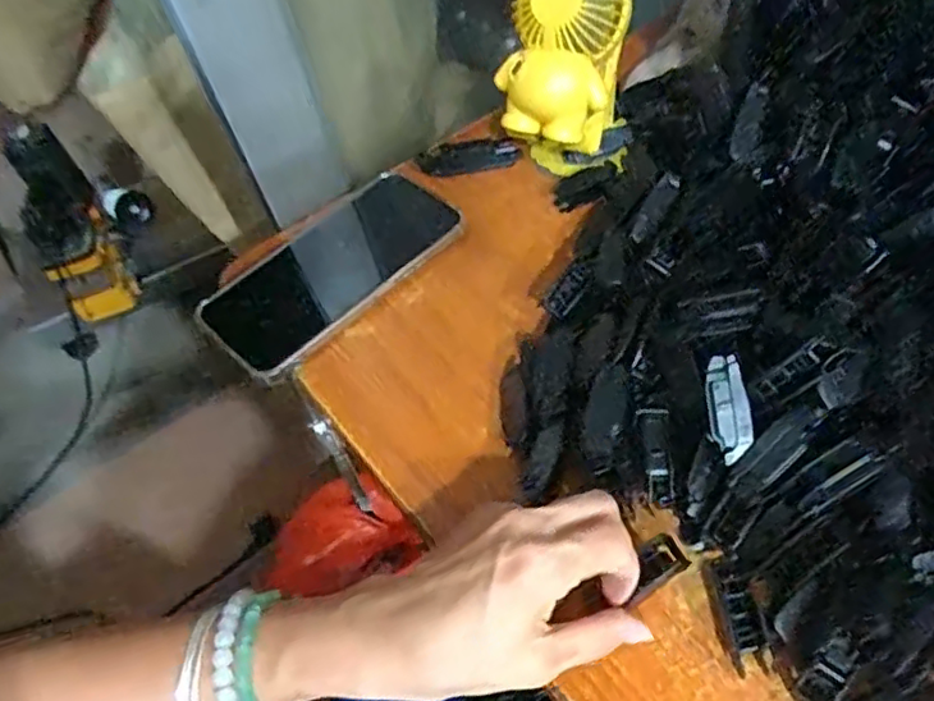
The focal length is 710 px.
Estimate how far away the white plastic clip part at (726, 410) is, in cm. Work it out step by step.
Endpoints: (720, 355), (735, 462)
Real size ≈ 4.9 cm
Size in the image = √((735 - 720)² + (462 - 355)²) = 108 px
Distance = focal length · real size / size in the image = 710 · 4.9 / 108 = 32.2 cm
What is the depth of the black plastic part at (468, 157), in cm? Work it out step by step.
Endpoints: (416, 163), (521, 150)
Real size ≈ 7.6 cm
Size in the image = √((521 - 416)² + (163 - 150)²) = 106 px
Distance = focal length · real size / size in the image = 710 · 7.6 / 106 = 50.9 cm
